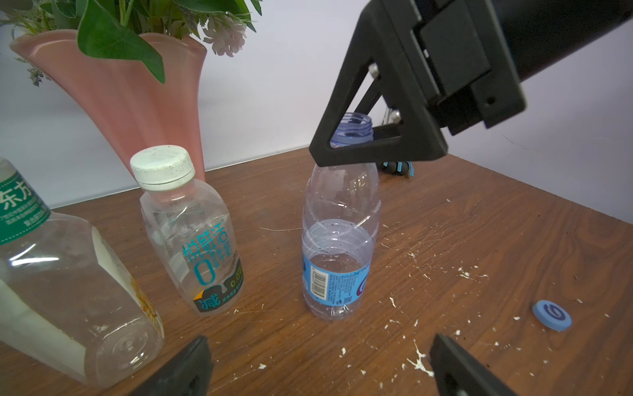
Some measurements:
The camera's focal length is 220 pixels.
gripper translation to the squarish bottle at (341, 209): 0.019 m to the right, then 0.016 m up, then 0.090 m forward
fingertip-to-blue label at (335, 289) lateral offset: 0.017 m to the right
TCP advance needed to reach the blue label at (335, 289): 0.094 m
